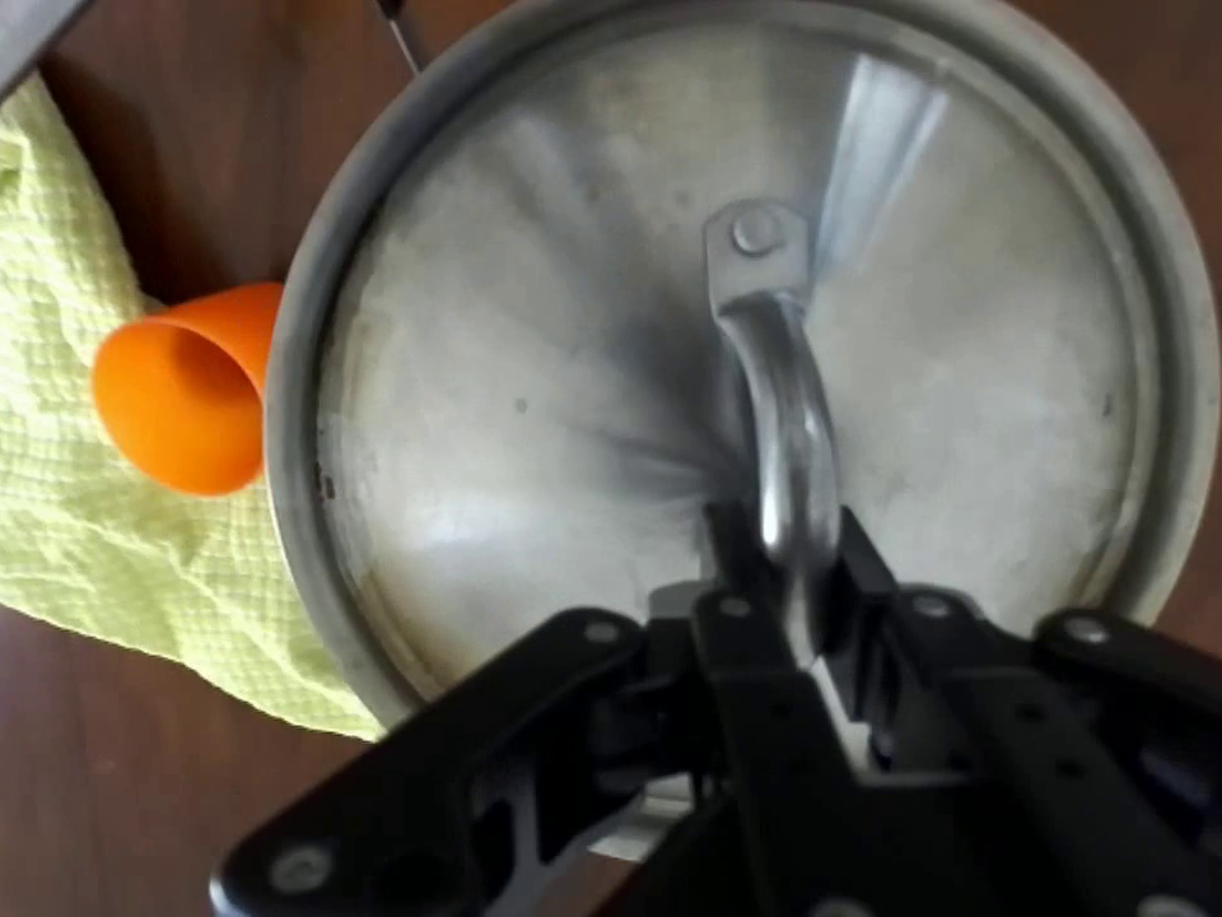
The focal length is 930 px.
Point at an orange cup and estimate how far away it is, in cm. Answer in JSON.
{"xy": [180, 408], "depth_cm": 40.7}
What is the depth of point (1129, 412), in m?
0.20
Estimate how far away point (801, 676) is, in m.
0.10
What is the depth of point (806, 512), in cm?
15.8
